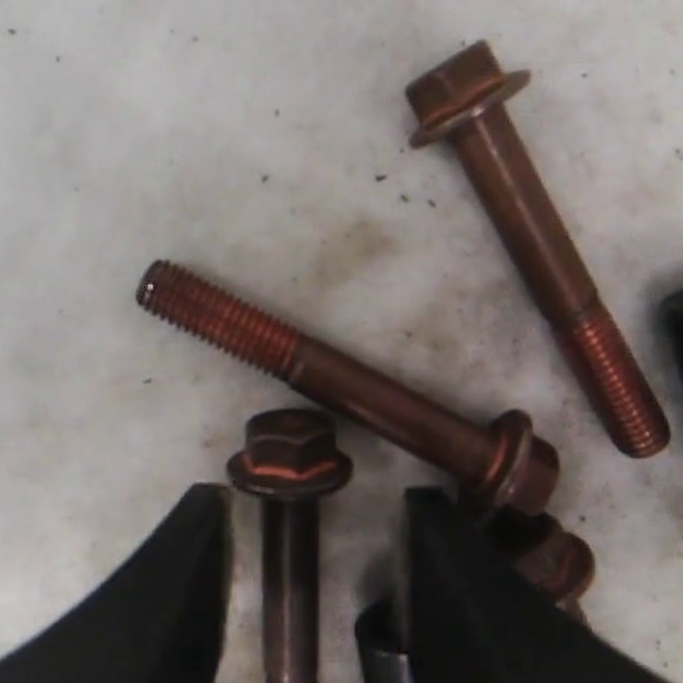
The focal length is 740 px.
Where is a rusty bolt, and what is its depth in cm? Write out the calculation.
Location: (504, 465)
Endpoints: (144, 308), (555, 483)
Size in the image = √((555 - 144)² + (483 - 308)²) = 447 px
Real size ≈ 7.1 cm
Depth = focal length × real size / size in the image = 740 × 7.1 / 447 = 11.8 cm
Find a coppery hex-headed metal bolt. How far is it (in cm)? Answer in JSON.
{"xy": [457, 101], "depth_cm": 11.0}
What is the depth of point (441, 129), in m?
0.112
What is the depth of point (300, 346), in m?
0.119
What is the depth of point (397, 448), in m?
0.130
